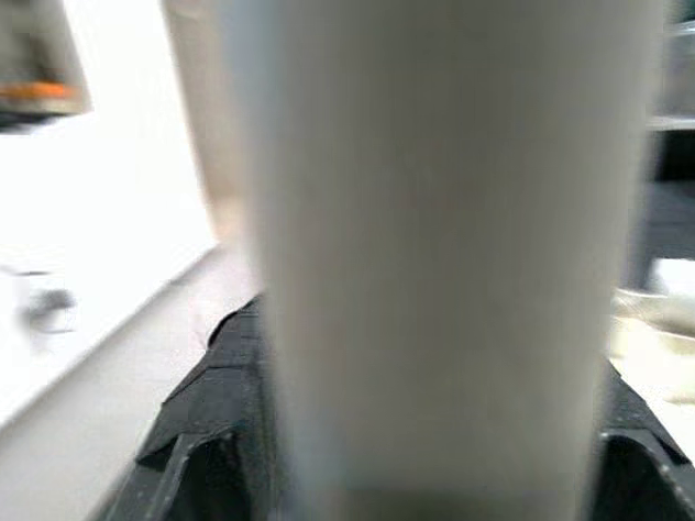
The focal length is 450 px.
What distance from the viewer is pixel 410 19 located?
36 millimetres

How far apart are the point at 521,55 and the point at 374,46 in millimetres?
12

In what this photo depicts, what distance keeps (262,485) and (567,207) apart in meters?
0.06

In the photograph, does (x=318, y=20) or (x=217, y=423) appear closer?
(x=318, y=20)

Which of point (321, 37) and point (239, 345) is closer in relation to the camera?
point (321, 37)

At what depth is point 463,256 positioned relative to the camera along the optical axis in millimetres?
45

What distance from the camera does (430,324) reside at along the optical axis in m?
0.05

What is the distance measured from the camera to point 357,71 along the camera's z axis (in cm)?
3.9

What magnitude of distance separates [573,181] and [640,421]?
0.143 feet

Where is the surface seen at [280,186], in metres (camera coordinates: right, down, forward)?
(-0.007, -0.008, 0.047)

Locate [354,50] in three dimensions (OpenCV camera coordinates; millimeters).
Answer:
(1, -18, 38)

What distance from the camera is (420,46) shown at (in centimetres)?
3.7

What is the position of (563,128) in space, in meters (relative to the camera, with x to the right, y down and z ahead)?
(0.019, -0.012, 0.040)

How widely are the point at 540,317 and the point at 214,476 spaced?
0.05 meters

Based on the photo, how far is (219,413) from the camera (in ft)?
0.21

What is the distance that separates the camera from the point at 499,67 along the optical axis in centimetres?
3.7

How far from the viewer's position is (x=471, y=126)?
0.04 meters

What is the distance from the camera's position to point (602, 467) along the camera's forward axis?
6.4 cm

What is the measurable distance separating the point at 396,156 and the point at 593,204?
2.0cm

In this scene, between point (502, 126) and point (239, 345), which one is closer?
point (502, 126)

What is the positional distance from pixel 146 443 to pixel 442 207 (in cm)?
5.2
